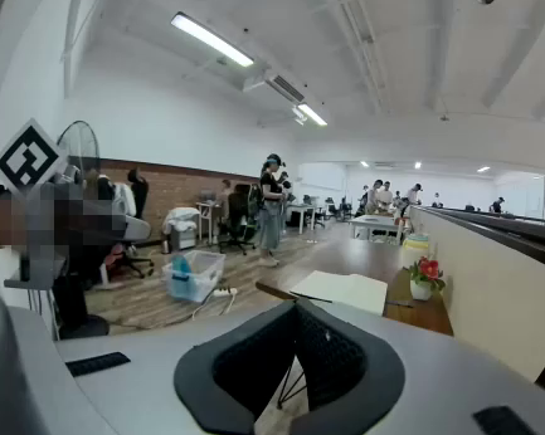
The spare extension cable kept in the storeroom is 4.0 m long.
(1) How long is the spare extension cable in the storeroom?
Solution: The spare extension cable is 4.0 m long.
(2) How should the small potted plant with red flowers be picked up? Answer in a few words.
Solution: Gently, upright, by its pot.
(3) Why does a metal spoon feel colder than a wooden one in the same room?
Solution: Metal conducts heat away from your hand faster than wood does.
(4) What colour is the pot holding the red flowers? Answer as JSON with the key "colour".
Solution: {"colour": "white"}
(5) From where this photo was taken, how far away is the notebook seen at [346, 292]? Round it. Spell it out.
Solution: fifty-four centimetres
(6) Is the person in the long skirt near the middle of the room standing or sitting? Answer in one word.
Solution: Standing
